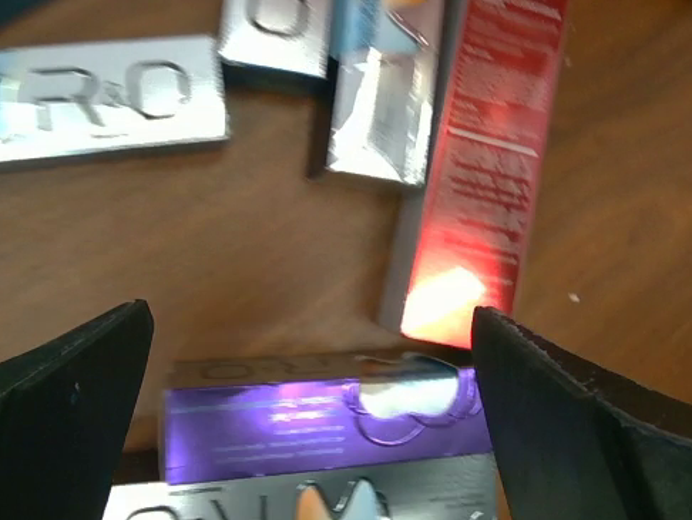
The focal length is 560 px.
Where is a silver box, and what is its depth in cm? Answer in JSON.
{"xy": [50, 101], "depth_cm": 22.8}
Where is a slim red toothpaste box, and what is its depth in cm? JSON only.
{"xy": [462, 240], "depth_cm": 26.7}
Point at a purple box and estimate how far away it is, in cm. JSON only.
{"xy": [288, 415], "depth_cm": 24.0}
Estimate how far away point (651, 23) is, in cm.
34.3
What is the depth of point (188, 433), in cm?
23.0
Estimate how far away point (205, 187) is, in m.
0.280
